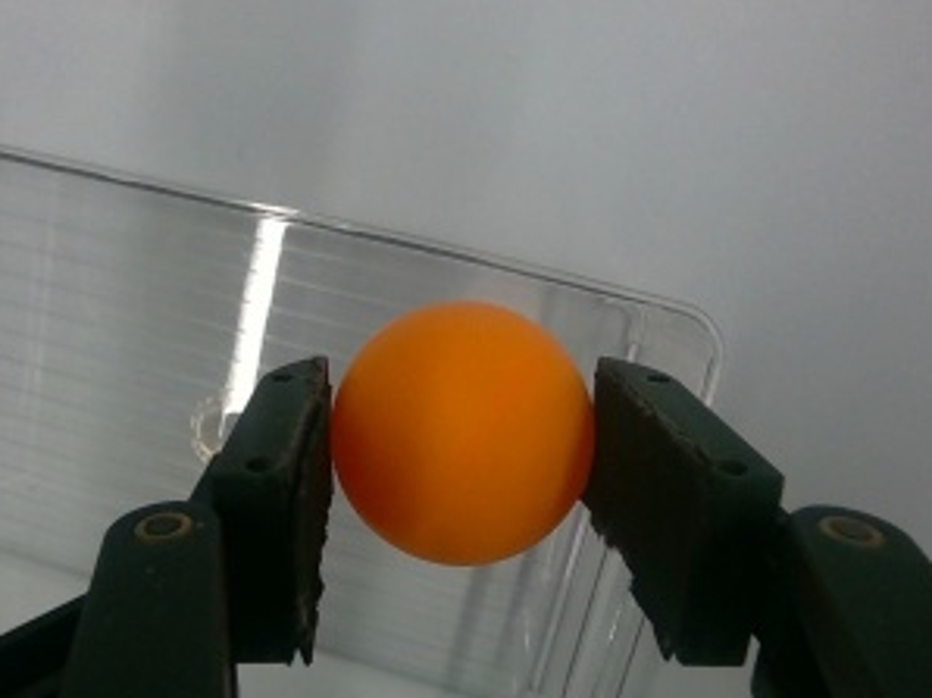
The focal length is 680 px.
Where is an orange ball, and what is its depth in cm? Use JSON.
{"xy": [461, 424], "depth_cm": 8.3}
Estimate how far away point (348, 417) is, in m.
0.092
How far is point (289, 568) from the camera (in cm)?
7.2
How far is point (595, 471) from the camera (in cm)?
9.2
